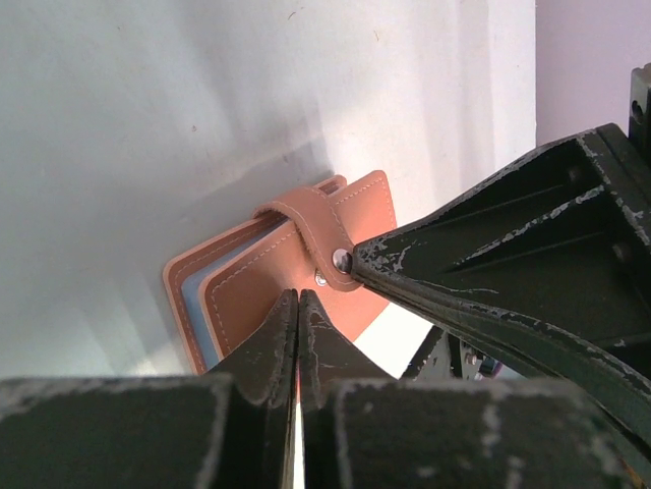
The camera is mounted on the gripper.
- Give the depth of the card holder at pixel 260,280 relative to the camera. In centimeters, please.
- 13.9 cm
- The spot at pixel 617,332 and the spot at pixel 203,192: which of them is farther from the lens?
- The spot at pixel 203,192
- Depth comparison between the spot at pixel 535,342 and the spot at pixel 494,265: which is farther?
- The spot at pixel 494,265
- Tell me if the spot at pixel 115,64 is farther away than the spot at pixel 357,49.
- No
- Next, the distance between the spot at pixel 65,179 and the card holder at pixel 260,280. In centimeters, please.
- 6.2 cm
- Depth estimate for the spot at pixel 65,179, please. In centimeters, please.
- 11.1 cm
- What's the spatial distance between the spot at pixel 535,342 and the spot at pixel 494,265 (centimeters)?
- 3.0 cm
